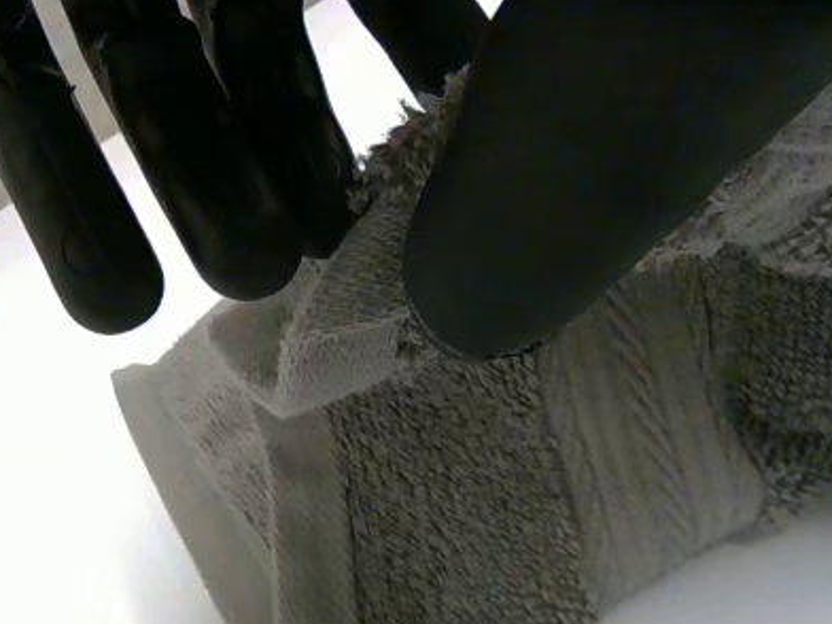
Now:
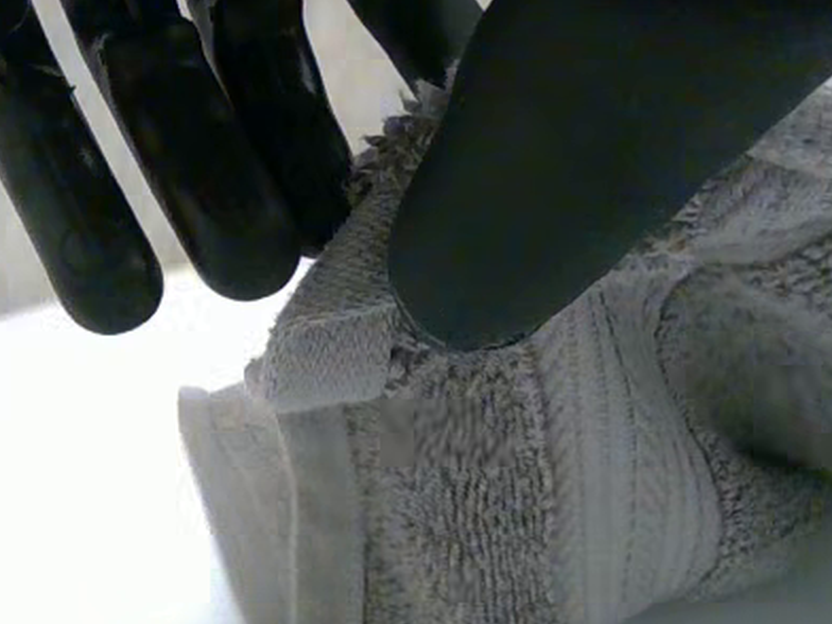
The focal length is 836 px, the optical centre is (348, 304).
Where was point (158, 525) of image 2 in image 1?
out of view
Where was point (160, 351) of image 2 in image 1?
out of view
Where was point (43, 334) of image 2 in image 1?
out of view
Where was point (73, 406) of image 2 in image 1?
out of view
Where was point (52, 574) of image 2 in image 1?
out of view
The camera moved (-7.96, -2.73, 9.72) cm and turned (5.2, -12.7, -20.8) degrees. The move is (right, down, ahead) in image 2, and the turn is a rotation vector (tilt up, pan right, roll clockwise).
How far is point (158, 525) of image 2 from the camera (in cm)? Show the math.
Match in image 1: out of view, so can't triangulate
Depth by eye ≈ 30.3 cm
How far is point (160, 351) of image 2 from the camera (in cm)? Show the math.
Match in image 1: out of view, so can't triangulate
Depth by eye ≈ 46.7 cm
